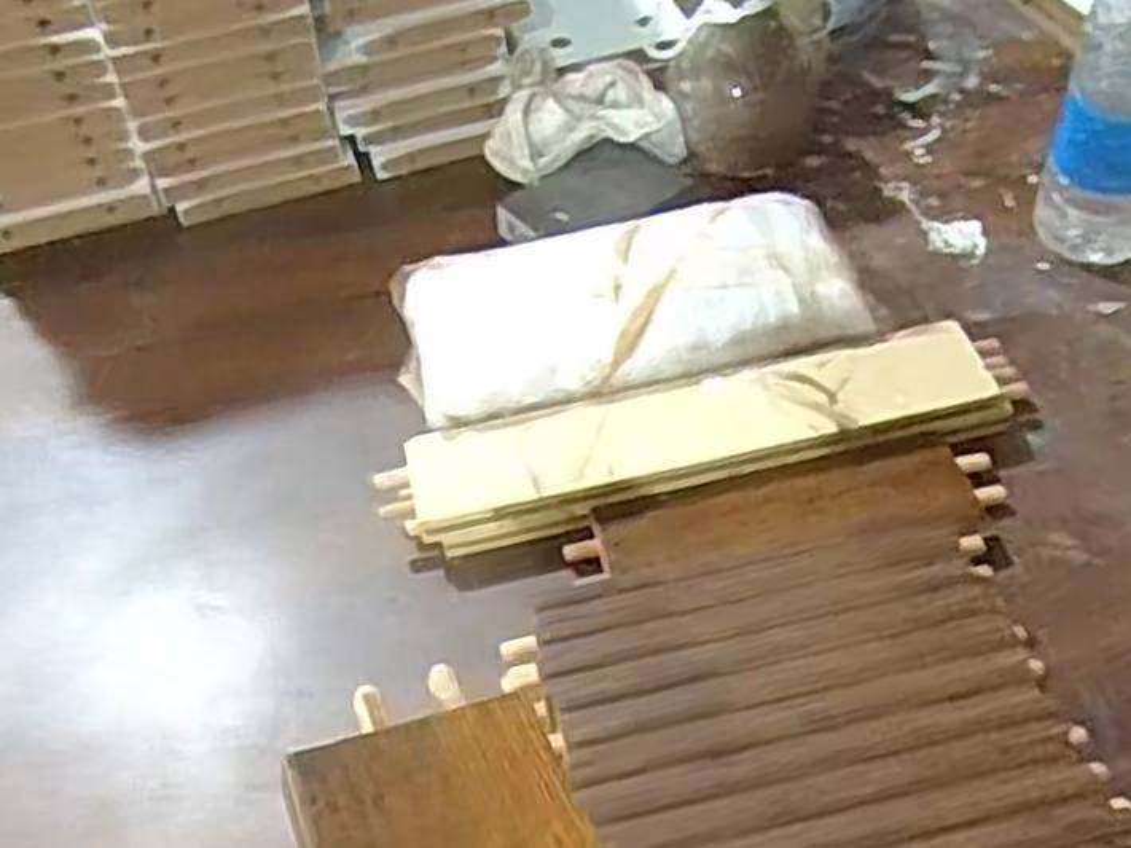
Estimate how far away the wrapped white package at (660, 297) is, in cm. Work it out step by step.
Edges: (399, 372), (856, 278)
Physical size ≈ 24.7 cm
Apparent size = √((856 − 399)² + (372 − 278)²) = 467 px
Focal length ≈ 1190 px
Depth = focal length × physical size / apparent size = 1190 × 24.7 / 467 = 62.9 cm
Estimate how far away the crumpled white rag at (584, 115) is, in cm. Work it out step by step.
Edges: (484, 141), (685, 141)
Physical size ≈ 12.4 cm
Apparent size = 685 − 484 = 201 px
Depth = focal length × physical size / apparent size = 1190 × 12.4 / 201 = 73.4 cm
